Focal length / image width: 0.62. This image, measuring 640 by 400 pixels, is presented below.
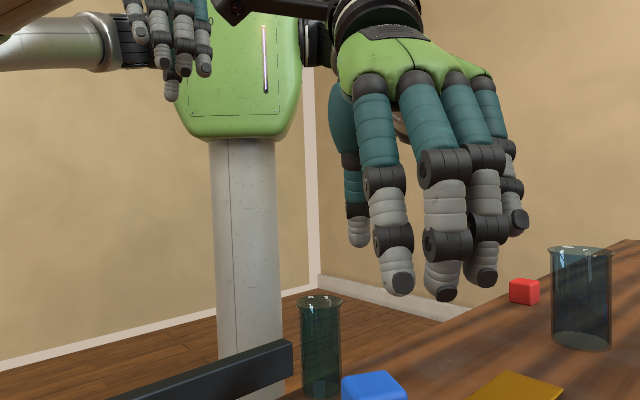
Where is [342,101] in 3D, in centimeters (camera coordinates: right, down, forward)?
(1.3, -5.7, 23.4)

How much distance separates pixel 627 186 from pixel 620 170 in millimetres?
79

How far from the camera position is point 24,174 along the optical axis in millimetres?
2284

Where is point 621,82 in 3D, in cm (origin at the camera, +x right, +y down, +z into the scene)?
(137.8, -53.7, 184.1)

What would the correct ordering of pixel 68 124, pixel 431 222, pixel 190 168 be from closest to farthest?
pixel 431 222 < pixel 68 124 < pixel 190 168

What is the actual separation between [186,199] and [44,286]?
3.247 feet

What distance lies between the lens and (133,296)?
8.777ft

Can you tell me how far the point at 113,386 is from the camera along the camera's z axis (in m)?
1.899

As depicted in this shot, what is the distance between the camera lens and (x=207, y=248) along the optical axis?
9.885 ft

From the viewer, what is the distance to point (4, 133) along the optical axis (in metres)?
2.223

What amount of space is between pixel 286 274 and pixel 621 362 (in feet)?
10.484

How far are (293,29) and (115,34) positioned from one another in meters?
0.342

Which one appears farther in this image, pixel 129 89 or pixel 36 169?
pixel 129 89

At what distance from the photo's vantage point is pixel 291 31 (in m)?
0.818

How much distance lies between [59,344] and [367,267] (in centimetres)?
207.5

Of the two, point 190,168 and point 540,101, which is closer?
point 540,101

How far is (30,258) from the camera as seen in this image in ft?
7.570

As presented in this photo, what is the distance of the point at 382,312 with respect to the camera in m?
2.816

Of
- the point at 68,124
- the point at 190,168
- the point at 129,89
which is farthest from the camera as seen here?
the point at 190,168

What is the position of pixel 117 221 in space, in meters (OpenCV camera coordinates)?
(-1.309, 0.139, 2.605)

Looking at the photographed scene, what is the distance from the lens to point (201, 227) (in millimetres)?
2980

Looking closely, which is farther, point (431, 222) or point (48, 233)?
point (48, 233)

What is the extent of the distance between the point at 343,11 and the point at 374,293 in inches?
114.15
